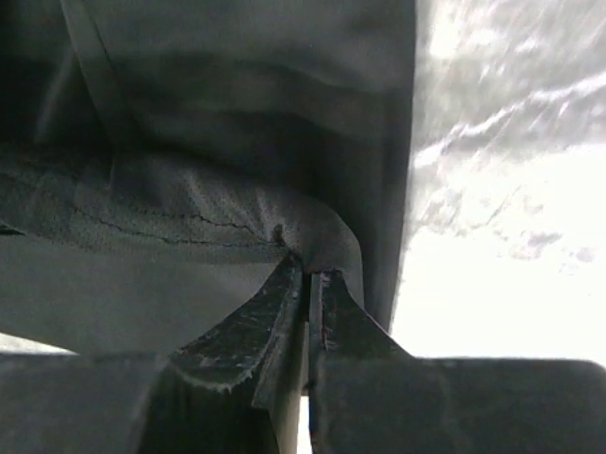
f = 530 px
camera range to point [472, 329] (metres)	0.221
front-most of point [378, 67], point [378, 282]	point [378, 67]
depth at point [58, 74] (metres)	0.174
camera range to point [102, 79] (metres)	0.169
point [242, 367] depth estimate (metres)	0.072
